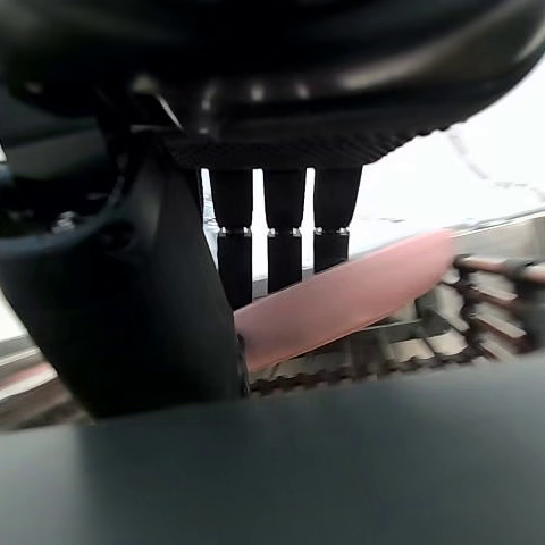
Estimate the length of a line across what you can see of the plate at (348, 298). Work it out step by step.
Actual size ~ 2.4 cm
Edges: (336, 267), (361, 329)
Apparent size = sqrt((361 - 336)**2 + (329 - 267)**2) = 67 px
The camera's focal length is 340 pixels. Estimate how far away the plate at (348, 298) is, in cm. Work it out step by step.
Depth = focal length * actual size / apparent size = 340 * 2.4 / 67 = 12.2 cm
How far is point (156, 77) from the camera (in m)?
0.047
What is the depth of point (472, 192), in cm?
41.5
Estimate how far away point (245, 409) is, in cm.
5.0
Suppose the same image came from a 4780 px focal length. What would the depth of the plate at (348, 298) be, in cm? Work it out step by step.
Depth = focal length * actual size / apparent size = 4780 * 2.4 / 67 = 171.2 cm
